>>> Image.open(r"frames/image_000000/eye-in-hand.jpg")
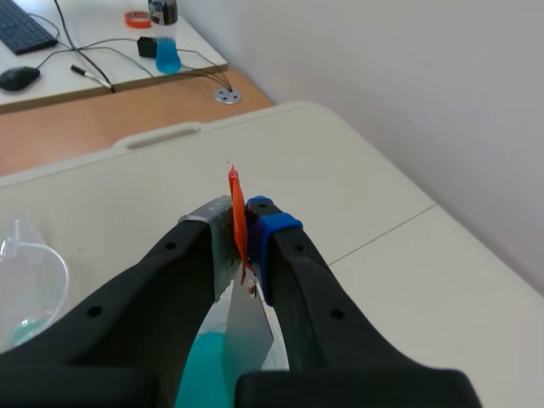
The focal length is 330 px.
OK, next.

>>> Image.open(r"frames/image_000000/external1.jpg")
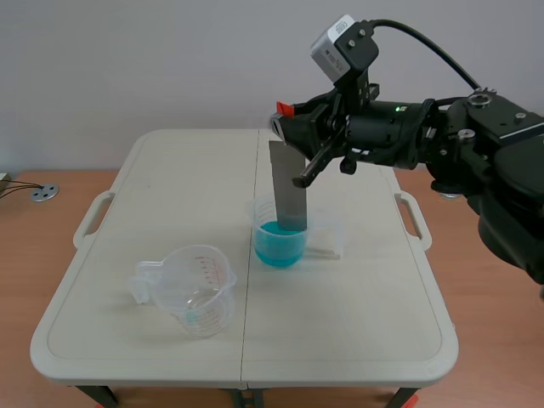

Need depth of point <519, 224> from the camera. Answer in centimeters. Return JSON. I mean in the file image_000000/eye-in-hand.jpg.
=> {"estimate_cm": 50.7}
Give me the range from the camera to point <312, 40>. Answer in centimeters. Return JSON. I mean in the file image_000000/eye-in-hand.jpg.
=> {"estimate_cm": 71.3}
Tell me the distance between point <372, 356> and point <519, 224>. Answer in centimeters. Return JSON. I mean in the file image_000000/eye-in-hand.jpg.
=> {"estimate_cm": 57.5}
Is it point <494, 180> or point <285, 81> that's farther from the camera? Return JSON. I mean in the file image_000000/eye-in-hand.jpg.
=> {"estimate": "point <285, 81>"}
